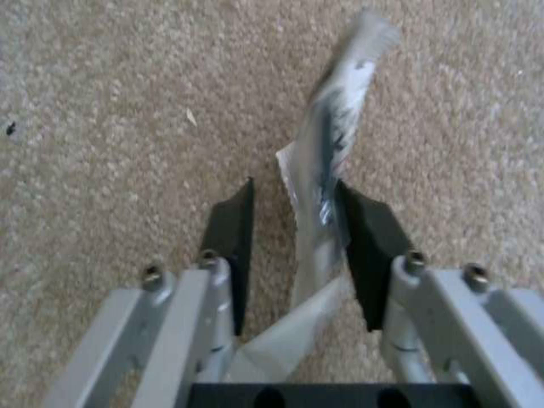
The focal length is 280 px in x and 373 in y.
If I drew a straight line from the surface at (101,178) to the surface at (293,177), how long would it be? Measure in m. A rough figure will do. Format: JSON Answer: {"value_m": 0.09}
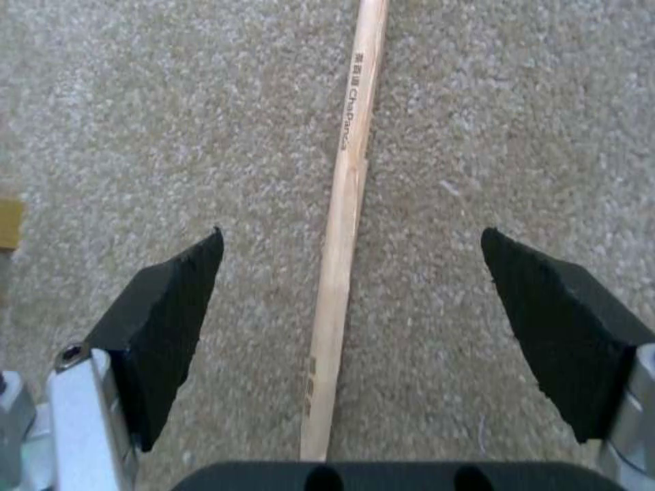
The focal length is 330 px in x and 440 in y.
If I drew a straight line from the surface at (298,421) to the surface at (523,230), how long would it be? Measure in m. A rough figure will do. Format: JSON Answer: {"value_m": 0.11}
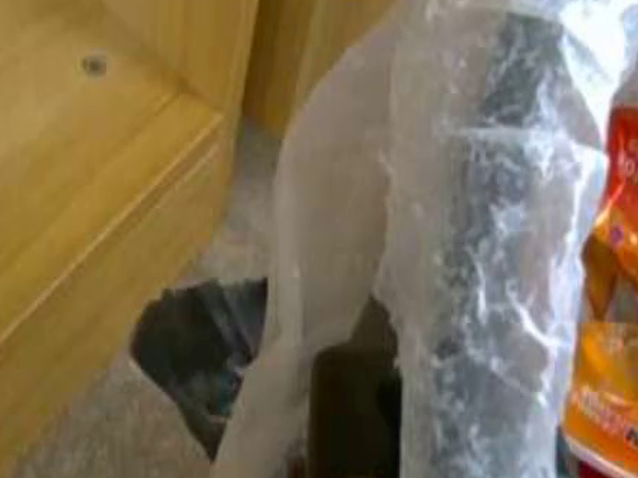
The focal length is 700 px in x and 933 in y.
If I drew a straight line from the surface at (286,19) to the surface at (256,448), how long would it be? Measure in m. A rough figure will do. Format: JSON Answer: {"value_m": 0.36}
